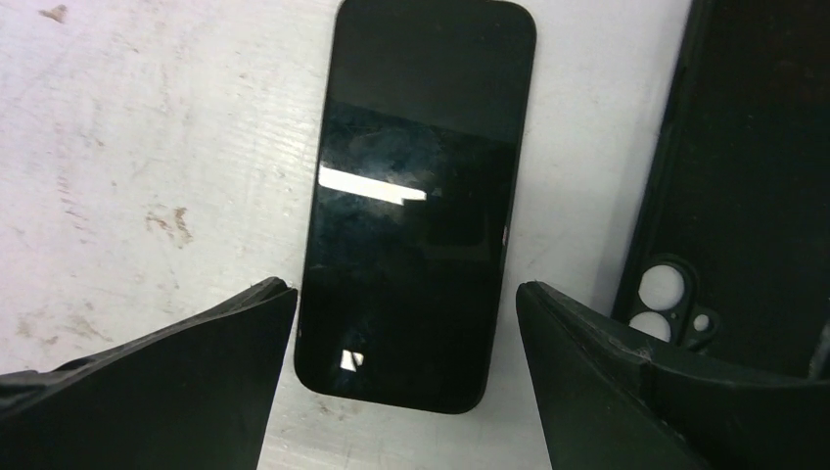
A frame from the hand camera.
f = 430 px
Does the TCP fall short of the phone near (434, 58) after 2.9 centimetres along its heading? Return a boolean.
True

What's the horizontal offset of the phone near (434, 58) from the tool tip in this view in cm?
right by 1.1

